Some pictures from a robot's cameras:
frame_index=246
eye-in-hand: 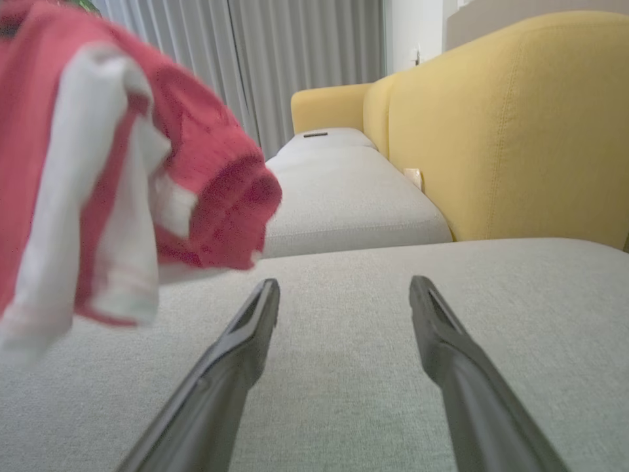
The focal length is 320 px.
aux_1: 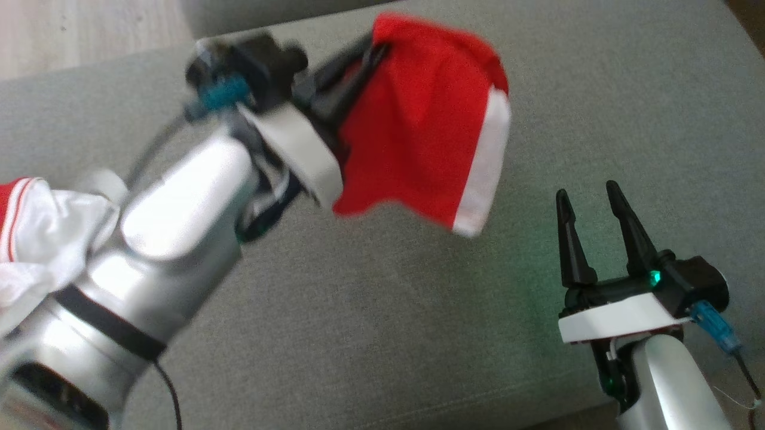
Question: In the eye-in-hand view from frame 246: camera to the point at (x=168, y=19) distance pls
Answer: From the lens, the point at (x=168, y=19) is about 341.4 cm away.

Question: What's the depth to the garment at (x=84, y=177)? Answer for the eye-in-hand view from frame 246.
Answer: The distance from the camera to the garment at (x=84, y=177) is 11.0 cm.

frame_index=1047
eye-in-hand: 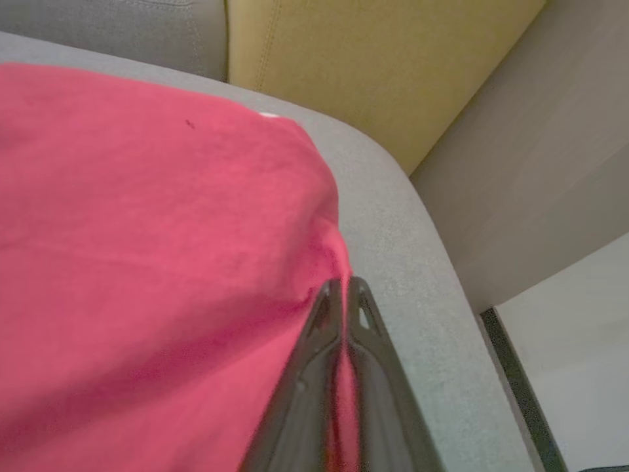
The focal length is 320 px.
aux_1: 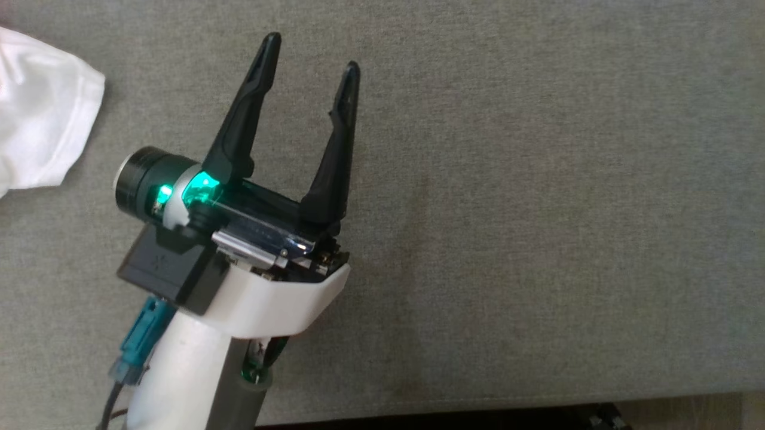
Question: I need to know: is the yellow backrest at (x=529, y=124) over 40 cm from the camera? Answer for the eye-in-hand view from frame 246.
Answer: Yes

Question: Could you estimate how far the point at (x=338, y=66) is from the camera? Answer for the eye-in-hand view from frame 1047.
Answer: Along the camera's viewing axis, the point at (x=338, y=66) is 36.9 cm out.

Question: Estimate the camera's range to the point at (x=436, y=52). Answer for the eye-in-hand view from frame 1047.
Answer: The range from the camera to the point at (x=436, y=52) is 36.9 cm.

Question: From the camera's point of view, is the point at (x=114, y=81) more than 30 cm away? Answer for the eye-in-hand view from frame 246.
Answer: No

